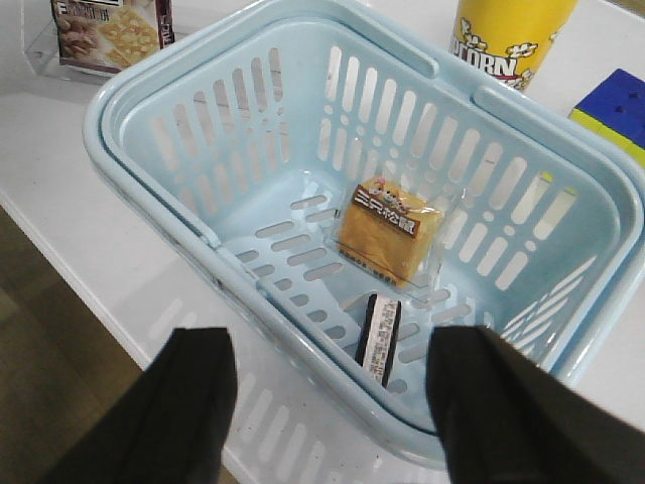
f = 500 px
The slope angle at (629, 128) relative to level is 1 degree.
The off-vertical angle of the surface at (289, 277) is 88 degrees.
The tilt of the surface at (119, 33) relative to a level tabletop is 74 degrees.
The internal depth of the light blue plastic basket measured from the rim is 18.1 cm.
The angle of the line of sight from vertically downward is 32 degrees.
